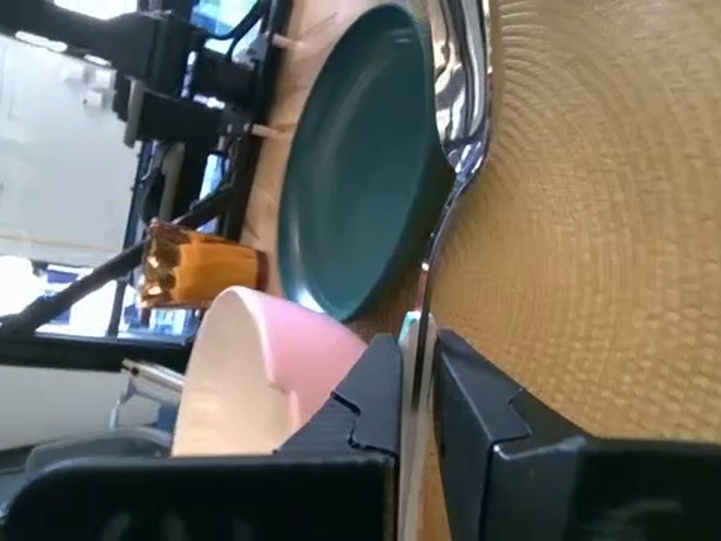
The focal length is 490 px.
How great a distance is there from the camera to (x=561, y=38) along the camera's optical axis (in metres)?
0.196

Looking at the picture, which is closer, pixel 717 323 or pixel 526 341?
pixel 717 323

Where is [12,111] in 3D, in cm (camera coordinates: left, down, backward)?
(184.7, -84.1, -260.7)

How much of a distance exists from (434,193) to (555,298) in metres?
0.078

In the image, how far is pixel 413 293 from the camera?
0.257 meters

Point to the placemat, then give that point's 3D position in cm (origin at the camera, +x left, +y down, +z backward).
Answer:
[628, 226], at (-8.6, -1.4, -15.6)

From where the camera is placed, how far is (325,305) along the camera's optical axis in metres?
0.309

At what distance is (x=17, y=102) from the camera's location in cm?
260.8

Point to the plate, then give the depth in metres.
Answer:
(358, 167), 0.333 metres

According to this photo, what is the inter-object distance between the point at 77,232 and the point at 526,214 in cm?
316.7

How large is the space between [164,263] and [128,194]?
108.31 inches

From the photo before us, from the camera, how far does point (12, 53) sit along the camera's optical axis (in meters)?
2.561

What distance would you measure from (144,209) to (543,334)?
3.167 feet

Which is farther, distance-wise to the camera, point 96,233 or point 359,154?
point 96,233

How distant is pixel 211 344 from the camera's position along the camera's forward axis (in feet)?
0.927

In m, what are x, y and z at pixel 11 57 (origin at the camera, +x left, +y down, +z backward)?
(1.821, -1.108, -2.559)

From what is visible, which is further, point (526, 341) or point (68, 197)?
point (68, 197)

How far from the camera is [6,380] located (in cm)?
287.2

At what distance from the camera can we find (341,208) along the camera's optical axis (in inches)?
13.56
